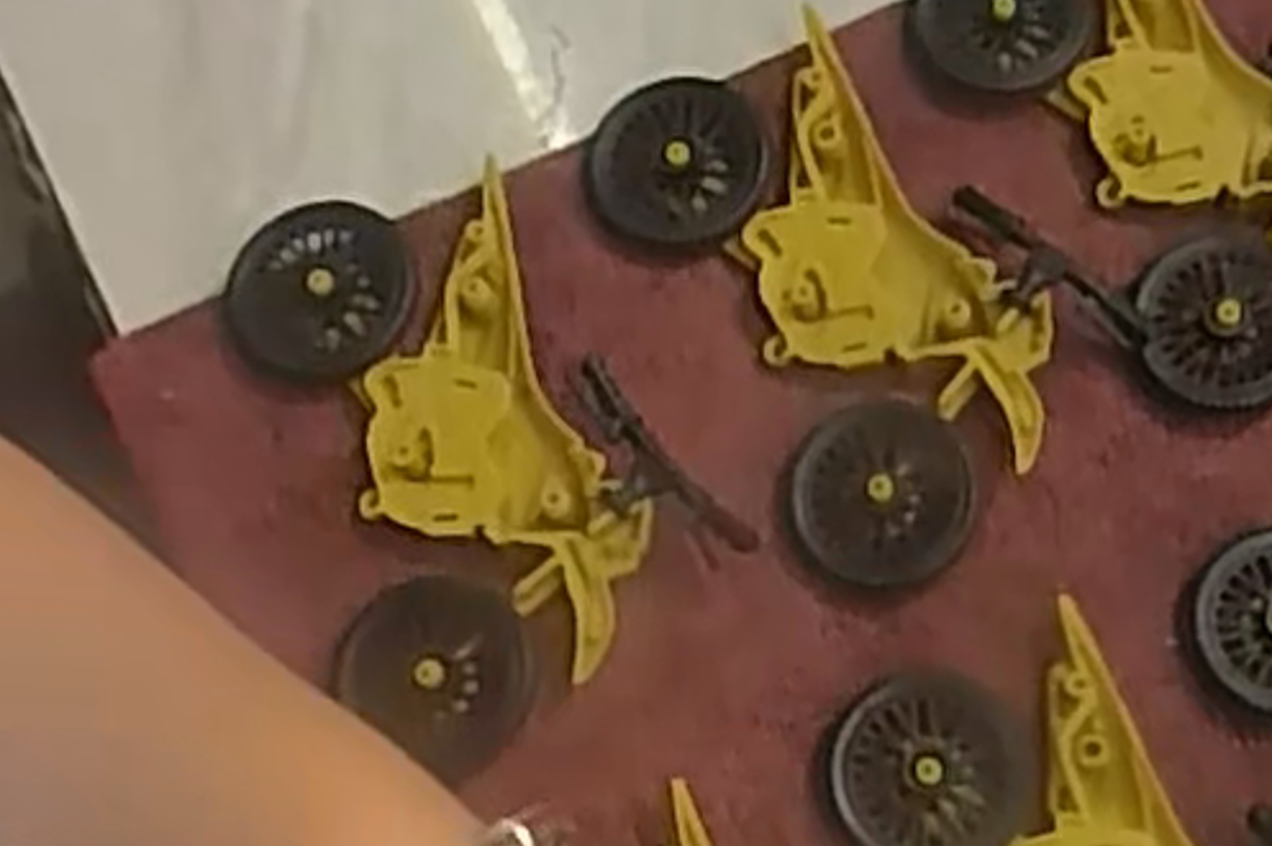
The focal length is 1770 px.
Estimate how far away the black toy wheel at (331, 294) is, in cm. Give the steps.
Edges: (221, 292), (418, 291)
Physical size ≈ 3.9 cm
Apparent size = √((418 - 221)² + (292 - 291)²) = 197 px
Depth = focal length × physical size / apparent size = 1770 × 3.9 / 197 = 35.0 cm
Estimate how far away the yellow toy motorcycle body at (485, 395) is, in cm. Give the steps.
Edges: (492, 166), (583, 682)
Physical size ≈ 10.2 cm
Apparent size = √((583 - 492)² + (682 - 166)²) = 524 px
Depth = focal length × physical size / apparent size = 1770 × 10.2 / 524 = 34.5 cm
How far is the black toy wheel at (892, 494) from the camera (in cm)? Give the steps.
Edges: (880, 395), (880, 594)
Physical size ≈ 3.9 cm
Apparent size = 594 - 395 = 199 px
Depth = focal length × physical size / apparent size = 1770 × 3.9 / 199 = 34.7 cm
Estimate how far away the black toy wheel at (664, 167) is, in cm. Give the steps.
Edges: (581, 167), (769, 167)
Physical size ≈ 3.9 cm
Apparent size = 769 - 581 = 188 px
Depth = focal length × physical size / apparent size = 1770 × 3.9 / 188 = 36.7 cm
